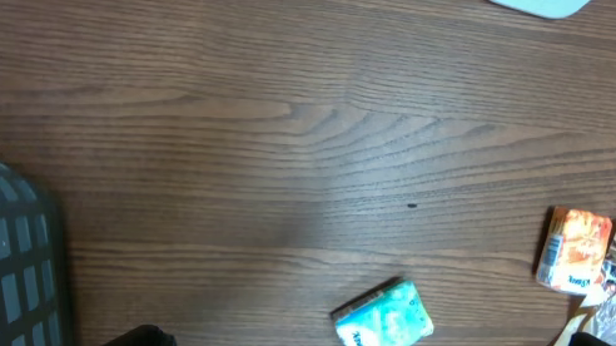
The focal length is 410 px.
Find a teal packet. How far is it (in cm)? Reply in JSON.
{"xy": [383, 322], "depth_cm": 34.1}
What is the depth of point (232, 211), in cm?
34.2
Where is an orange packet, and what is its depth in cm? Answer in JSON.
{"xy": [579, 236], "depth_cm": 36.8}
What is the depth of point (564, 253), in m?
0.368
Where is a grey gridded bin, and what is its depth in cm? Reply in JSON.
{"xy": [16, 310], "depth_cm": 23.2}
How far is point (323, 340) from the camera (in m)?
0.362
